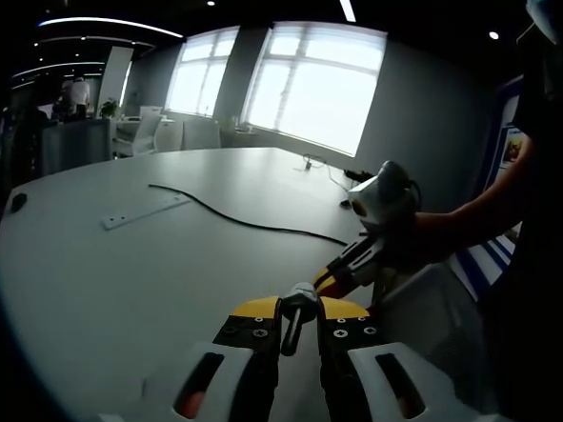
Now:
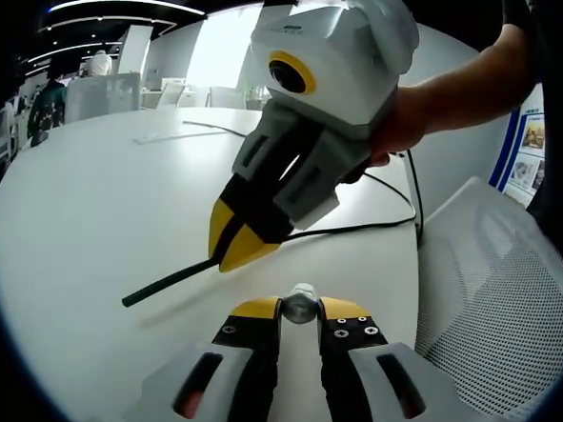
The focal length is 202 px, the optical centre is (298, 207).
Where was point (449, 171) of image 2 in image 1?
[428, 193]
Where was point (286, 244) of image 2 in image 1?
hidden
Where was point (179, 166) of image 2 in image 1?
[143, 269]
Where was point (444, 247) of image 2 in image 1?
[395, 332]
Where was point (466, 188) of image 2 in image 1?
[426, 271]
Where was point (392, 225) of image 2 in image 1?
hidden
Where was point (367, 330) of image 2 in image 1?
on the gripper
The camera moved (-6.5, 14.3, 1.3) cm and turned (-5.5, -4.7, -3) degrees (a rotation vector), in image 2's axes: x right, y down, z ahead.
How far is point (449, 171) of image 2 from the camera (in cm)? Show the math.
Match in image 1: (428, 193)
Lens distortion: too large to triangulate
Depth ≈ 183.6 cm
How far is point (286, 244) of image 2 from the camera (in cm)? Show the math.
Match in image 1: hidden, so can't triangulate
Depth ≈ 21.8 cm
